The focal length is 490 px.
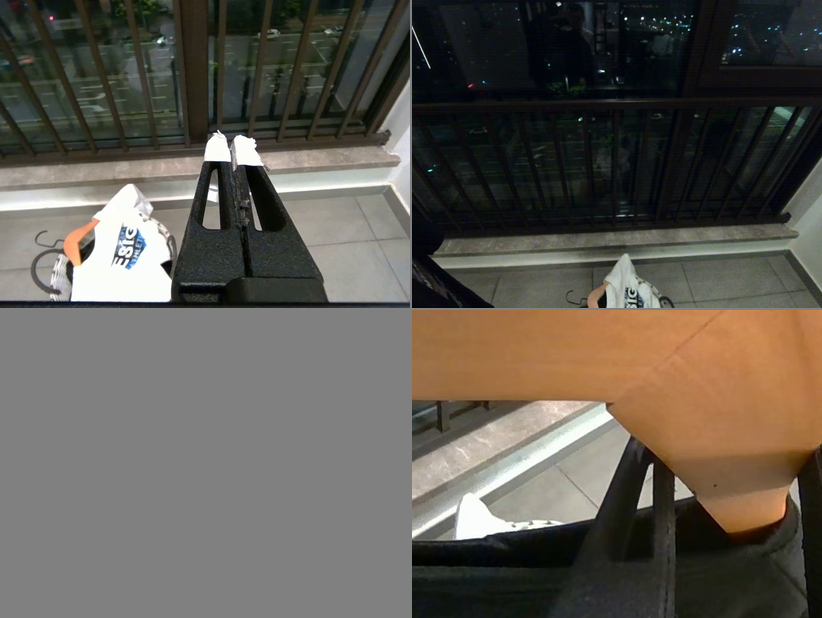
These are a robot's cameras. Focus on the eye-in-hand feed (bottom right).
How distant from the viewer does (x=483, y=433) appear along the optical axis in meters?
1.362

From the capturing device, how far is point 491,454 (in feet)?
4.384

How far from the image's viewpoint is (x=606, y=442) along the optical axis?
1.784 m

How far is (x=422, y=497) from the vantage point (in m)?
1.238

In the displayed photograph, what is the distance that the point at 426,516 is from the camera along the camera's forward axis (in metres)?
1.329

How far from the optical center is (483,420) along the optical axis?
1359 mm

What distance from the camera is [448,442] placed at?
4.331 feet

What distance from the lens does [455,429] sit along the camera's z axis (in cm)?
130.4
